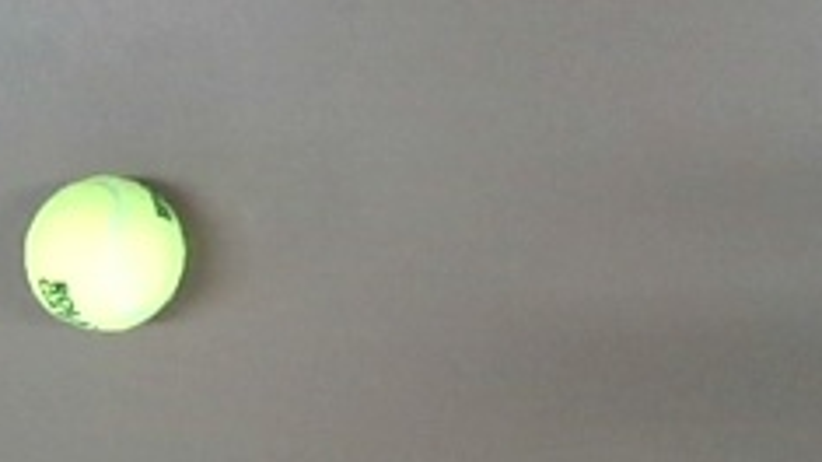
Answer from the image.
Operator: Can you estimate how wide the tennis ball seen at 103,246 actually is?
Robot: 66 mm
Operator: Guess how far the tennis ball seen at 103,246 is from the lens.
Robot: 569 mm
